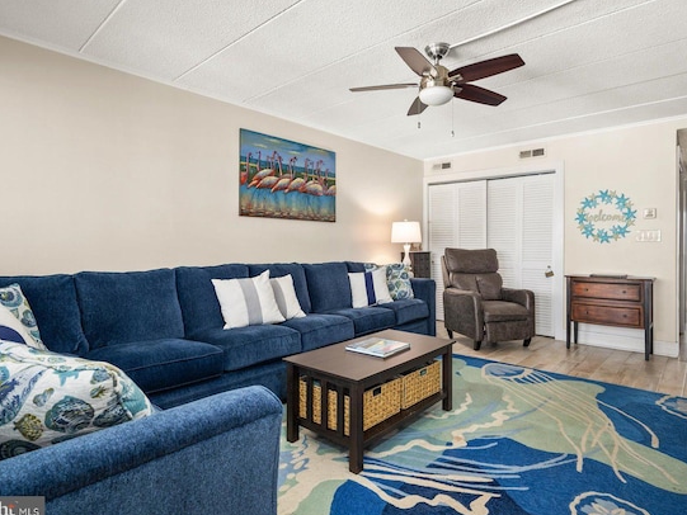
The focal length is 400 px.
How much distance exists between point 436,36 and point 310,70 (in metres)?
1.01

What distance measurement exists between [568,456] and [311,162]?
137 inches

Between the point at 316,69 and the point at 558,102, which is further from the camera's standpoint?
the point at 558,102

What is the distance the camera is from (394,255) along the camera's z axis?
5611mm

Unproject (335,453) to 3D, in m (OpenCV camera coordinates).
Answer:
(-0.04, 1.07, 2.22)

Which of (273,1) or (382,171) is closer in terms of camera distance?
(273,1)

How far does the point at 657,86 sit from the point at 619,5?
1514mm

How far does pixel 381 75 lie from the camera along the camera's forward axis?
314 cm

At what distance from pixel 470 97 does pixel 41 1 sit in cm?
264

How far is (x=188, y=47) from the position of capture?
2.79 metres

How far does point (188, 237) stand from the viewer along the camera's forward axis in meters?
3.50

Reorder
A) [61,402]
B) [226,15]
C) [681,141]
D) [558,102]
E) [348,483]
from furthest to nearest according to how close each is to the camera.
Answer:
[681,141] > [558,102] > [226,15] > [348,483] > [61,402]

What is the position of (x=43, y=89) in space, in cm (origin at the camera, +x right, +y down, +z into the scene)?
(-199, -112, 278)

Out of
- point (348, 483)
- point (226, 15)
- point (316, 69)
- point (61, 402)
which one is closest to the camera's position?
point (61, 402)

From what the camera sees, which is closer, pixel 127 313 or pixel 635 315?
pixel 127 313

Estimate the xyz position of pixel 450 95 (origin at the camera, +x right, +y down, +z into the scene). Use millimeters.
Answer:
(672, -1016, 2488)

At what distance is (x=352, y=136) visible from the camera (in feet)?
15.9

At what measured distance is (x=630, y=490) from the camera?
1.79 meters

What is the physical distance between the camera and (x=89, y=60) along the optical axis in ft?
9.65

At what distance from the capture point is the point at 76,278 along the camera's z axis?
2.64 m

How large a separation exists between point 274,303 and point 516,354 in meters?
2.54

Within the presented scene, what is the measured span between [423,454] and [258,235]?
2.58 metres

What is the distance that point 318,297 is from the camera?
3.91 m
